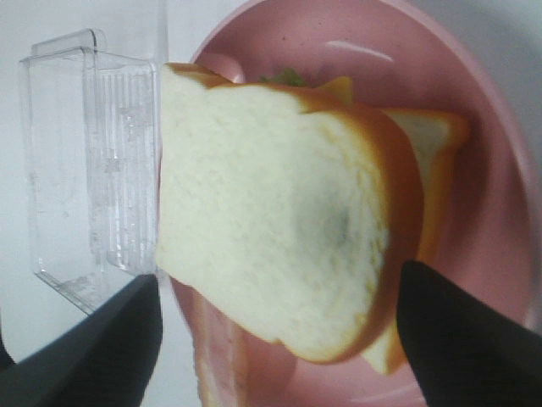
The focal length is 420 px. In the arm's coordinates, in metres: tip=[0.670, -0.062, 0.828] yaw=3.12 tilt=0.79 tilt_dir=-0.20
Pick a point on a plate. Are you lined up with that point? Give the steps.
Plate: at (403, 61)
Spot straight below the gripper: (411, 227)
Error right in the image ≈ -0.006 m
Error up in the image ≈ 0.068 m
Image right, in the arm's axes = (cos(yaw), sin(yaw)) = (cos(3.12), sin(3.12)) = (-1.000, 0.022)
Image up, in the arm's axes = (-sin(yaw), cos(yaw)) = (-0.022, -1.000)
Move = error right · image right + error up · image up = -0.006 · (-1.000, 0.022) + 0.068 · (-0.022, -1.000) = (0.005, -0.068) m
Goal = tip + move = (0.670, -0.062) + (0.005, -0.068) = (0.675, -0.130) m
Distance to move = √(0.005² + (-0.068)²) = 0.068 m
Lined up (within 0.02 m)? 0.068 ≥ 0.02, so no
